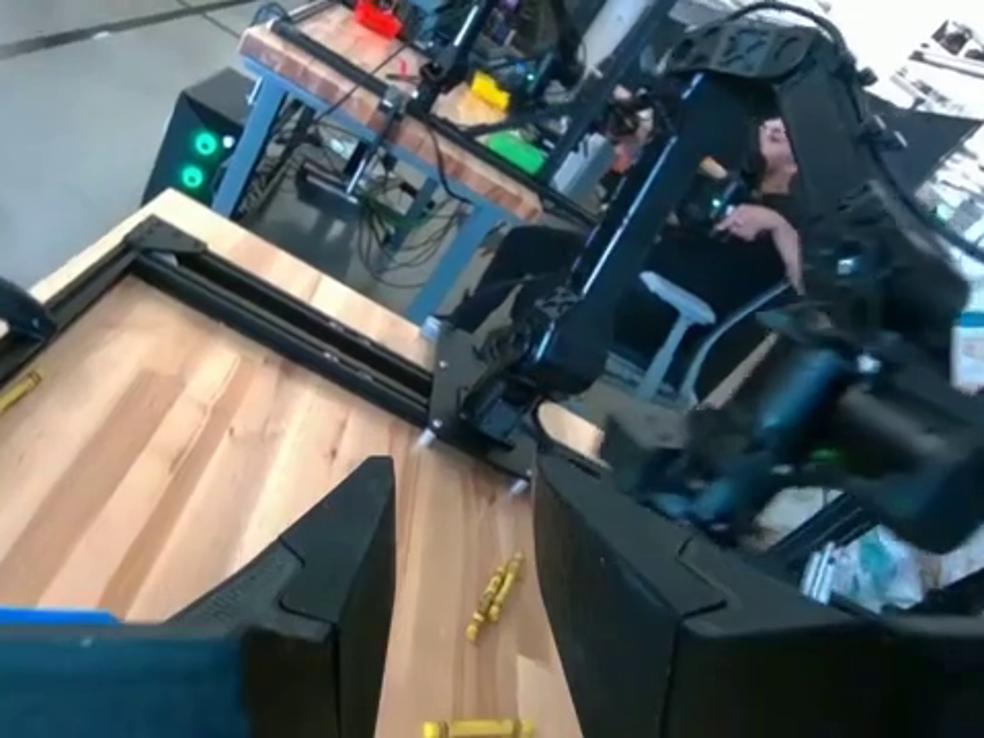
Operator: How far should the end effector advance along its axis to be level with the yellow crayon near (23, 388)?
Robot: ~312 millimetres
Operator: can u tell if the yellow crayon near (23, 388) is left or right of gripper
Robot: left
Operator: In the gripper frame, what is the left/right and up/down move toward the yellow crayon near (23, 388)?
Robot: 267 millimetres left / 103 millimetres down
